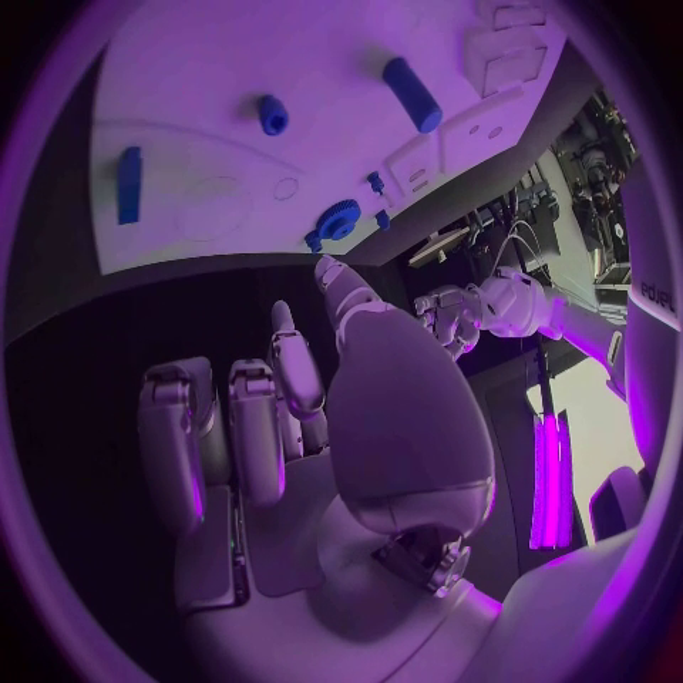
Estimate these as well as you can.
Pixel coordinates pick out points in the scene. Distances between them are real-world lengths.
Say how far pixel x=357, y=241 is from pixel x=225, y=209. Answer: approx. 28.4 cm
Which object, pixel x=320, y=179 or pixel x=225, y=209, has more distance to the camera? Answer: pixel x=320, y=179
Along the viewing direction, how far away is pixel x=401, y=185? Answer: approx. 20.8 cm
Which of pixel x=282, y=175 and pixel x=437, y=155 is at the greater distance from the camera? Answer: pixel x=437, y=155
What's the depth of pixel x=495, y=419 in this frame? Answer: approx. 162.5 cm
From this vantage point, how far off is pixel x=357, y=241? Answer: approx. 36.4 cm
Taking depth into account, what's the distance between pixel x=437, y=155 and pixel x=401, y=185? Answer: approx. 5.6 cm
